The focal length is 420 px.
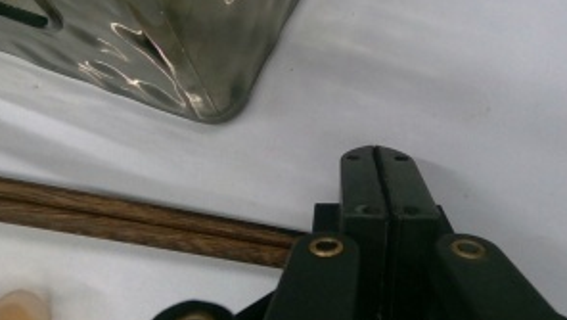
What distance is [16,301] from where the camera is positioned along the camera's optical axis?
11.1 cm

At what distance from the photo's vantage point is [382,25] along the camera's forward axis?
0.133 meters

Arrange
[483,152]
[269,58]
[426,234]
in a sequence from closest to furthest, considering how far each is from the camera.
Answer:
[426,234] < [483,152] < [269,58]

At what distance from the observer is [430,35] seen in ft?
0.424

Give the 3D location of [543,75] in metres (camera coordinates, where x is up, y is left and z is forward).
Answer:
(0.026, -0.080, 0.119)

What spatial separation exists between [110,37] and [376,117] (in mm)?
72

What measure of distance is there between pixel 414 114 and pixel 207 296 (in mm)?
76

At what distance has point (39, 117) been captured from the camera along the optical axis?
0.136 metres

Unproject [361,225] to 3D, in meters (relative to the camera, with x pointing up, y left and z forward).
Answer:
(-0.012, -0.014, 0.073)

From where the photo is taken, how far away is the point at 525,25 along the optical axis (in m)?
0.126

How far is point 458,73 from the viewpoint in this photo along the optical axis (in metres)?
0.123

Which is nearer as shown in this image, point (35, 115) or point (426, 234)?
point (426, 234)

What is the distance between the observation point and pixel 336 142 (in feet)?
0.394

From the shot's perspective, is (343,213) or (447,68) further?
(447,68)

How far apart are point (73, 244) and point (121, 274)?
1.7 cm

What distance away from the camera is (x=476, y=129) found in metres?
0.116

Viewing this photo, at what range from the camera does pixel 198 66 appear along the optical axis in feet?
0.336

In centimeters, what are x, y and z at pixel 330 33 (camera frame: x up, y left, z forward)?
(4.1, -1.6, 13.4)

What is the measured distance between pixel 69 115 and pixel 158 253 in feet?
0.184

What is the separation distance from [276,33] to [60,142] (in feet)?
0.240

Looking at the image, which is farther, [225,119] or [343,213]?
[225,119]

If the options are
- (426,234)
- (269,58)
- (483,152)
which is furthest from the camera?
(269,58)

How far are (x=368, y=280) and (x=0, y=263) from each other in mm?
101
